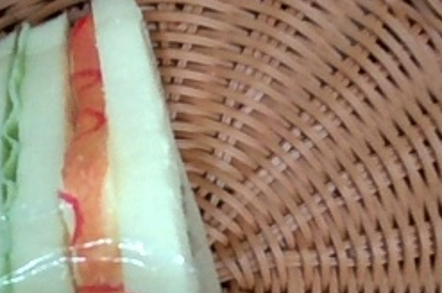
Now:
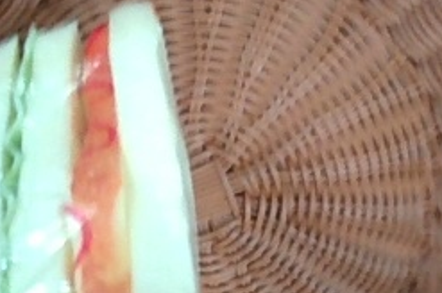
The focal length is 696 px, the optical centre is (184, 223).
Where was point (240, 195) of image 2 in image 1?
[226, 286]
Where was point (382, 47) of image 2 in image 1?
[436, 69]
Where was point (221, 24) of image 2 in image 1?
[199, 28]
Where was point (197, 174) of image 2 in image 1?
hidden
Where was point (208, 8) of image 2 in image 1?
[180, 2]
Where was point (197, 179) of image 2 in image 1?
hidden
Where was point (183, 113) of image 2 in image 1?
hidden
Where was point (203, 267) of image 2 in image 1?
out of view
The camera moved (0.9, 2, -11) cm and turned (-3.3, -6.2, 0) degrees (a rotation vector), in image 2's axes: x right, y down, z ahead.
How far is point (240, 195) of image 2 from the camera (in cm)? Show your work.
Match in image 1: (226, 286)
Lens distortion: small
Without the rotation = (226, 286) rotated by (3.3, 6.2, 0) degrees = (302, 246)
Shift in x = 302 - 240 = 62 px
Pixels from centre = 302 - 184 = 118 px
Depth = (focal length * move right - pixels from centre * move ahead) / shift = (696 * 0.9 - 118 * (-11)) / 62 = (626.4 - (-1298)) / 62 = 1924.4 / 62 = 31.0 cm
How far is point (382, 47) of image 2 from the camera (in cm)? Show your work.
Match in image 1: (436, 69)
Lens distortion: small
Without the rotation = (436, 69) rotated by (3.3, 6.2, 0) degrees = (530, 18)
Shift in x = 530 - 382 = 148 px
Pixels from centre = 530 - 184 = 346 px
Depth = (focal length * move right - pixels from centre * move ahead) / shift = (696 * 0.9 - 346 * (-11)) / 148 = (626.4 - (-3806)) / 148 = 4432.4 / 148 = 29.9 cm
